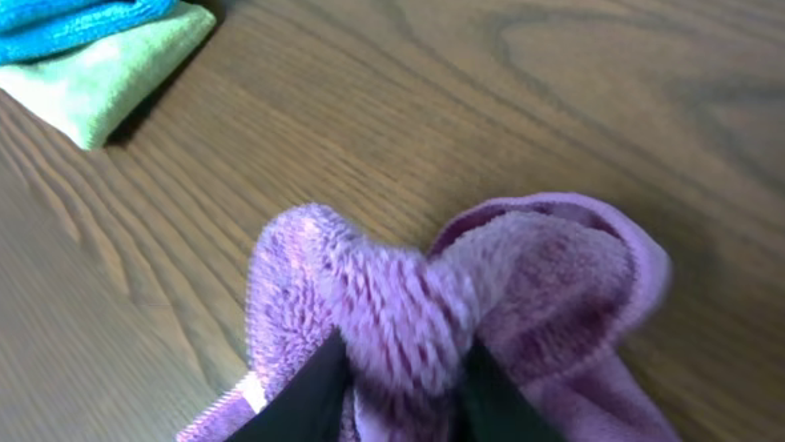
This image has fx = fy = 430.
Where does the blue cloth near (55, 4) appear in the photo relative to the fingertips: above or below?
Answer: Above.
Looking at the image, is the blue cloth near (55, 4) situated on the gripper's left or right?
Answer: Left.
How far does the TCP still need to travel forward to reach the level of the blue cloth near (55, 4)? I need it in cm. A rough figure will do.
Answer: Approximately 23 centimetres.
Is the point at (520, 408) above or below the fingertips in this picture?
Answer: Below.
